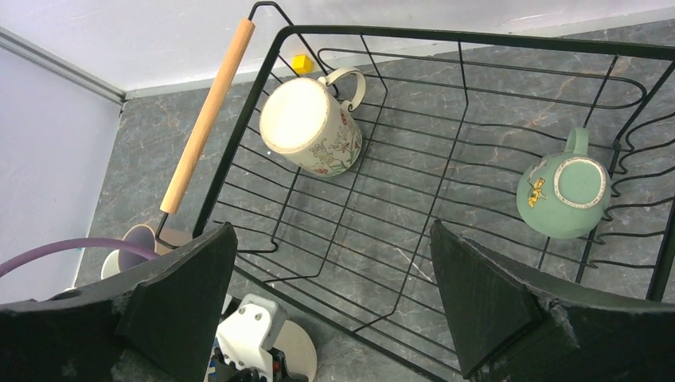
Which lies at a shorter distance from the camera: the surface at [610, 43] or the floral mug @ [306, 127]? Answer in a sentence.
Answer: Comparing the surface at [610, 43] and the floral mug @ [306, 127], the smaller distance from the camera belongs to the surface at [610, 43].
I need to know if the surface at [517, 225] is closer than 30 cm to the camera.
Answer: no
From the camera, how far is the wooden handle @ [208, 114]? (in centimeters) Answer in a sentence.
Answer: The camera is separated from the wooden handle @ [208, 114] by 40.1 cm.
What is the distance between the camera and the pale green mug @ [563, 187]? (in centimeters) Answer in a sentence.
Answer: The pale green mug @ [563, 187] sits 32.2 cm from the camera.
